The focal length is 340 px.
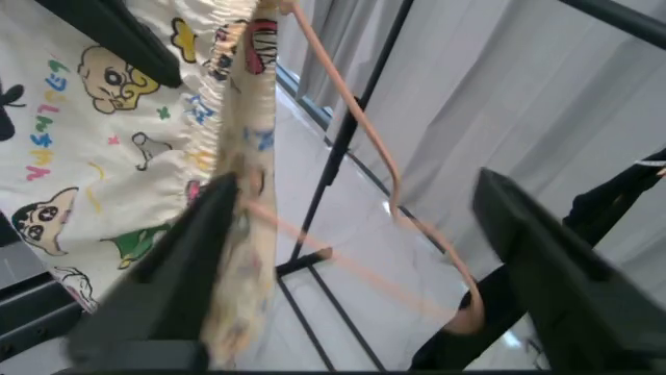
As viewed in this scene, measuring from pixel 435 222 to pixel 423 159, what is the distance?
31.8cm

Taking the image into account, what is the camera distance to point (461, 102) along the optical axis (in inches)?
57.17

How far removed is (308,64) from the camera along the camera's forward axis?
2.022 m

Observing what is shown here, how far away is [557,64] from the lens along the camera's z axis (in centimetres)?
117.2

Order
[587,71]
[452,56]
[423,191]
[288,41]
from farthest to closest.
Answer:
[288,41] > [423,191] > [452,56] > [587,71]

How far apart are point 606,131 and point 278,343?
4.247 feet

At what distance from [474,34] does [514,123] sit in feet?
1.275

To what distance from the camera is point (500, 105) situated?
1.352 meters

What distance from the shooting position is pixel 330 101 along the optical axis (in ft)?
6.728

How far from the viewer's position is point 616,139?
1.096 m

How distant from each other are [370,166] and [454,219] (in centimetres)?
54.6

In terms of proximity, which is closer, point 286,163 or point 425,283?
point 425,283

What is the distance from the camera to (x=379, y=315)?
129.3 cm

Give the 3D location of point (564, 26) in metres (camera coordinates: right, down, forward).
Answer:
(0.792, -0.545, 1.125)

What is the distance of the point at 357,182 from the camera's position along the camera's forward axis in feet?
6.061

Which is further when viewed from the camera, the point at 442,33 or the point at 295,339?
the point at 442,33

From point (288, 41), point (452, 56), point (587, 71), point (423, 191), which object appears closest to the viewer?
point (587, 71)

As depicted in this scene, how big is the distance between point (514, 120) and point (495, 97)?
0.391 ft

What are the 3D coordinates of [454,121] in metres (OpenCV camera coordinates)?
(0.552, -0.296, 1.502)

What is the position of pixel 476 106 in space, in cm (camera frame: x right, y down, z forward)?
(61.6, -34.3, 142.2)

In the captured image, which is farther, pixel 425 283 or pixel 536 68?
pixel 425 283

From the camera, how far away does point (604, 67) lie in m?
1.076

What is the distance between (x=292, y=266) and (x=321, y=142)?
36.79 inches
